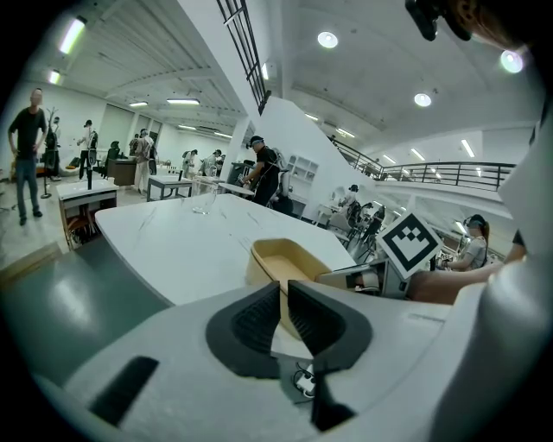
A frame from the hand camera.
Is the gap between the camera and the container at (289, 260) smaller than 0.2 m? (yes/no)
No
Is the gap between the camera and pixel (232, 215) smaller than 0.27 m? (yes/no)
No
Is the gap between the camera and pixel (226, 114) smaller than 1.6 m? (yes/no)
No
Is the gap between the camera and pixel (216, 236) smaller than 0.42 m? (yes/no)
Yes
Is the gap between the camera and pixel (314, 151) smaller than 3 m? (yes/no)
No
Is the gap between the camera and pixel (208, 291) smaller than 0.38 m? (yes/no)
Yes
